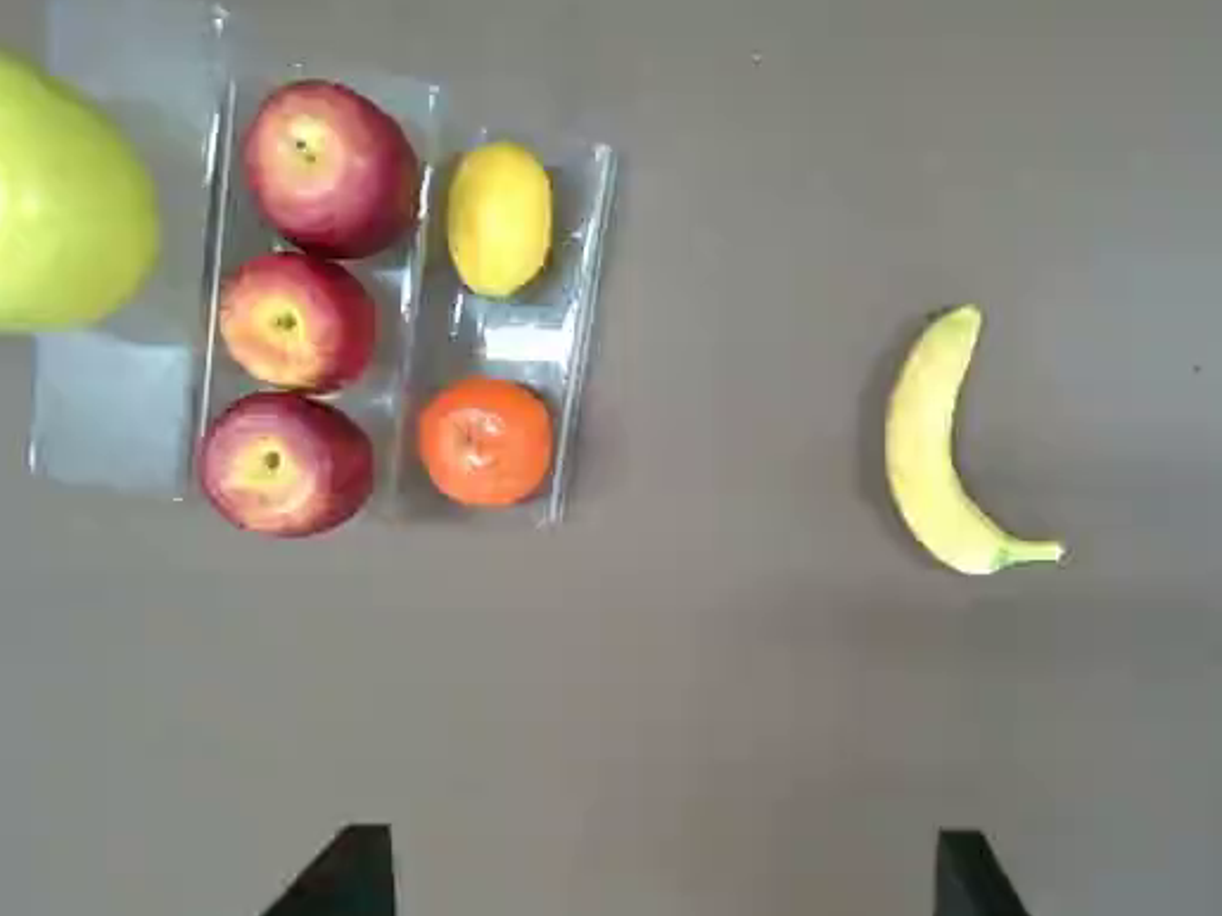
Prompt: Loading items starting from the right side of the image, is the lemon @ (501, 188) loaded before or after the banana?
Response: After.

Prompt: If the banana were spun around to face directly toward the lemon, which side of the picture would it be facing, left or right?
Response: Left.

